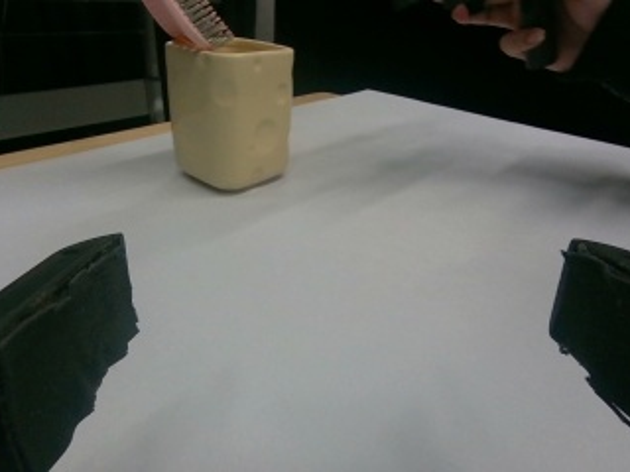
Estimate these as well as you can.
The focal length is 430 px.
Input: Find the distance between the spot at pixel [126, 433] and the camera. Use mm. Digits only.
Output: 166
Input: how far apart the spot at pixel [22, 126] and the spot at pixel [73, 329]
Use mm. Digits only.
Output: 1870
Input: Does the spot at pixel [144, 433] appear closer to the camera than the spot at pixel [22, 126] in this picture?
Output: Yep.
